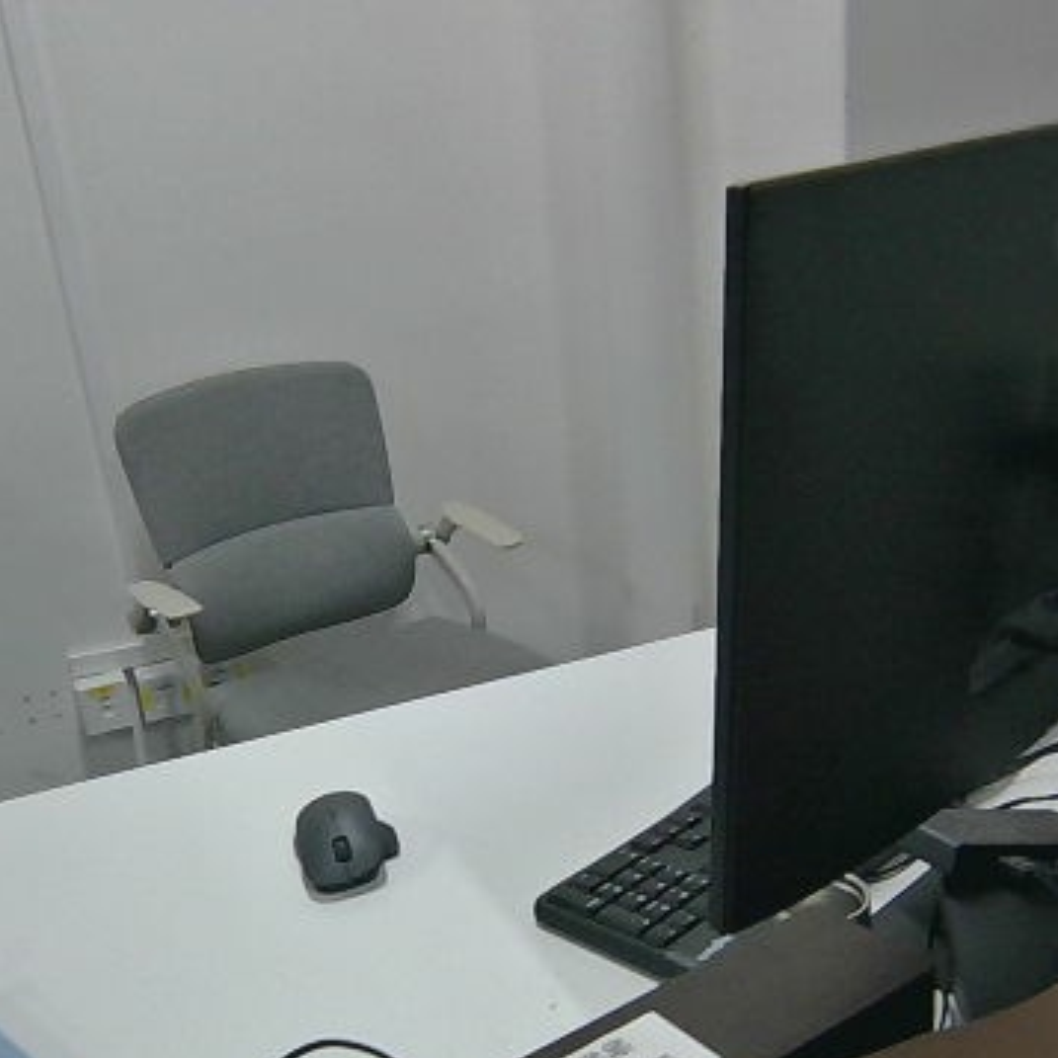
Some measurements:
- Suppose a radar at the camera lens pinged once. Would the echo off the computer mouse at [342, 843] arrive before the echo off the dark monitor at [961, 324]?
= no
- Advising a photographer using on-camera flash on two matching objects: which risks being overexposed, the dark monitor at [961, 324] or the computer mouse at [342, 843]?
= the dark monitor
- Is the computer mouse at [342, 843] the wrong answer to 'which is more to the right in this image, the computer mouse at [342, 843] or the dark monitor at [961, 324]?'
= yes
